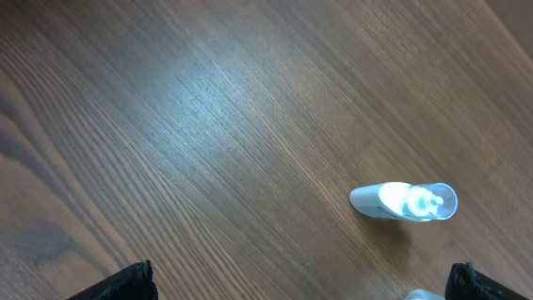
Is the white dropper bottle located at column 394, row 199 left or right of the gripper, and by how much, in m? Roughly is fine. For the white dropper bottle located at column 394, row 199: 0.08 m to the right.
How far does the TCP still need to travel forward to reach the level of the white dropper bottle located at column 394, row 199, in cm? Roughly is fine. 17 cm ahead.
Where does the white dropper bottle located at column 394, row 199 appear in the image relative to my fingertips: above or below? The white dropper bottle located at column 394, row 199 appears above the fingertips in the image.
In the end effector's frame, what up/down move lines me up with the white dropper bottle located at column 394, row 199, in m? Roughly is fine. The gripper's vertical error to the white dropper bottle located at column 394, row 199, expressed in its own frame, is 0.08 m down.
